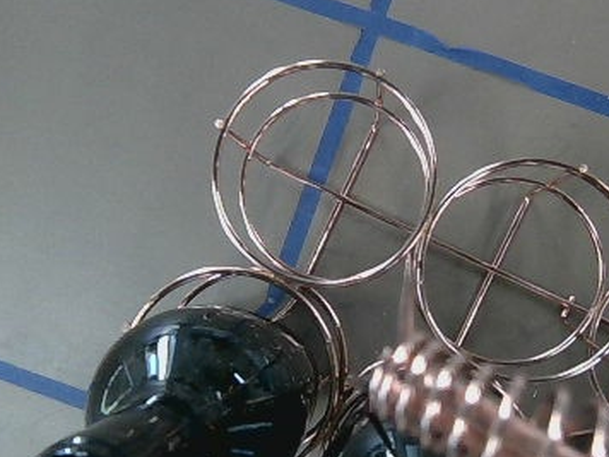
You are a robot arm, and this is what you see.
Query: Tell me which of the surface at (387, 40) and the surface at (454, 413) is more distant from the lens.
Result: The farther one is the surface at (387, 40).
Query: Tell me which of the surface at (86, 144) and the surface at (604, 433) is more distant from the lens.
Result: The farther one is the surface at (86, 144).
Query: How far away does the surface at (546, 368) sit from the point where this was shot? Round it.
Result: About 16 in.
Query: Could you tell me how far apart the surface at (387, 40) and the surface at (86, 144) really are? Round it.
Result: Just about 7 in.
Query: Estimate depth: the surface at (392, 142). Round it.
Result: Around 16 in.
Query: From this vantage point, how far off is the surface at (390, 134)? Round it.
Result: 16 in or so.
